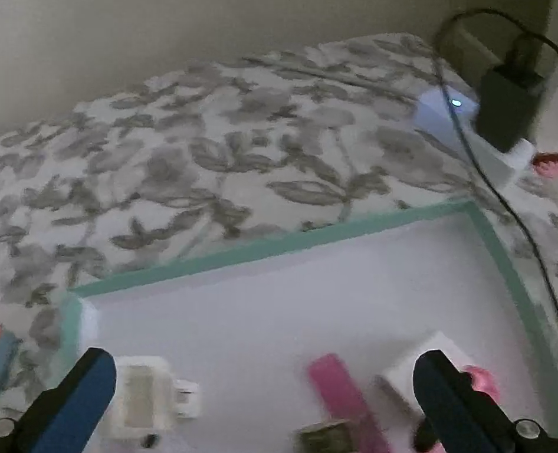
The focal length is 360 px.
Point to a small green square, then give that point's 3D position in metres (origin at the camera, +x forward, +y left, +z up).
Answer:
(328, 443), at (0.110, -0.018, -0.075)

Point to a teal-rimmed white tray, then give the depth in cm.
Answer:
(273,245), 23.1 cm

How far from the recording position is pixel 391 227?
9.28 inches

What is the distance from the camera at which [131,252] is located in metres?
0.273

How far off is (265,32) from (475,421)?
1.664 ft

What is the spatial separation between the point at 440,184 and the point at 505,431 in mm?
242

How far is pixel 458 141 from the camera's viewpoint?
286mm

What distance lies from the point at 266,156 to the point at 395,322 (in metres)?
0.180

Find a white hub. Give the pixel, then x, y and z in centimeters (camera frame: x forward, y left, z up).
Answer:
[506, 164], at (25.1, -18.6, 5.2)

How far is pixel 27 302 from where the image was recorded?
0.255 metres

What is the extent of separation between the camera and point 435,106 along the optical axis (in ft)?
0.974

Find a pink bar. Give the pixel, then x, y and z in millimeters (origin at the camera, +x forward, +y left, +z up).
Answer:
(353,411), at (177, -41, -100)

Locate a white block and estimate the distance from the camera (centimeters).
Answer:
[400, 374], 16.8 centimeters

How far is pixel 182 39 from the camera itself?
44.6cm

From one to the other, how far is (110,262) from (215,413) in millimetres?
150

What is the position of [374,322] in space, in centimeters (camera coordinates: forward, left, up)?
(21.5, -5.9, -5.9)

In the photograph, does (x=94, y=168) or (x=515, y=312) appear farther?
(x=94, y=168)

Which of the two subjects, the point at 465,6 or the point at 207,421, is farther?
the point at 465,6

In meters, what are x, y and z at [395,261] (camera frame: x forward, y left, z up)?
(0.237, -0.079, -0.023)

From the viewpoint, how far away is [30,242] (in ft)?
0.923

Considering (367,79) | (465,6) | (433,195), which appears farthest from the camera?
(465,6)

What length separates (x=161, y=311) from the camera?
235mm
